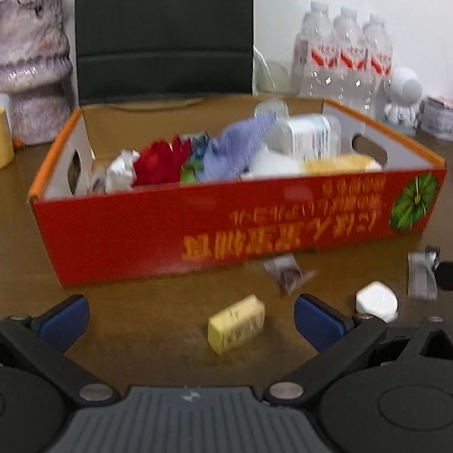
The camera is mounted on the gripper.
[request] Trading the positions of the vase and the yellow block at (241, 321), which of them, the yellow block at (241, 321) or the vase, moves to the left?
[reply] the yellow block
[request] Suppose the picture is rotated 270 degrees clockwise. Is the vase then in the bottom or top half?
[reply] bottom
[request] Assuming identical actual sizes, which would cover fewer pixels: the vase or the yellow block at (241, 321)?
[reply] the vase
[request] If a sonar at the camera pinged, whose echo would come back first, the yellow block at (241, 321) or the vase?
[reply] the yellow block
[request] In pixel coordinates with the origin at the top-left and y increasing downward, which has the larger y value: the yellow block at (241, 321) or the vase?
[reply] the yellow block
